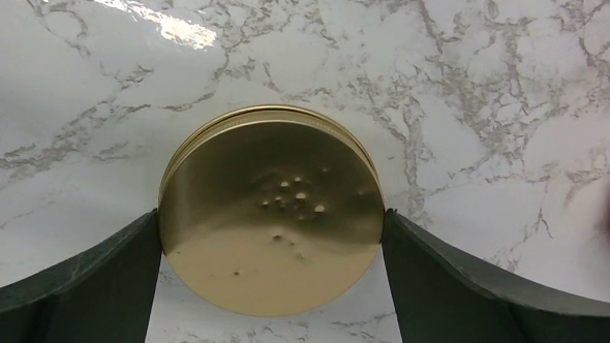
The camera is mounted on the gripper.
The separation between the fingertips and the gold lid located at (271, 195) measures 1.6 cm.
